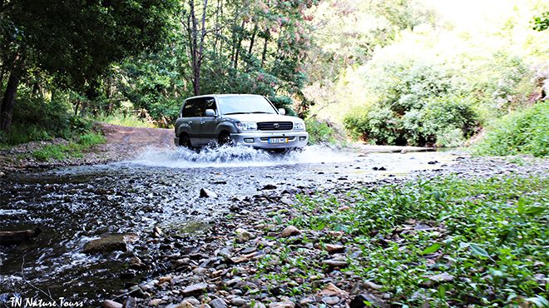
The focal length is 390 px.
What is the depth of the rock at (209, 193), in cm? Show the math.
Opposite edges: (199, 193), (217, 195)
Real size ≈ 26.1 cm
Size in pixels = √((217 - 199)² + (195 - 193)²) = 18 px
Depth = focal length · real size / size in pixels = 390 · 26.1 / 18 = 565.5 cm
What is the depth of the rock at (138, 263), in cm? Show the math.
Opposite edges: (129, 265), (146, 265)
Real size ≈ 13.1 cm
Size in pixels = 146 - 129 = 17 px
Depth = focal length · real size / size in pixels = 390 · 13.1 / 17 = 300.5 cm
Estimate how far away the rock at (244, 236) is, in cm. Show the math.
Opposite edges: (236, 235), (254, 235)
Real size ≈ 15.9 cm
Size in pixels = 254 - 236 = 18 px
Depth = focal length · real size / size in pixels = 390 · 15.9 / 18 = 344.5 cm
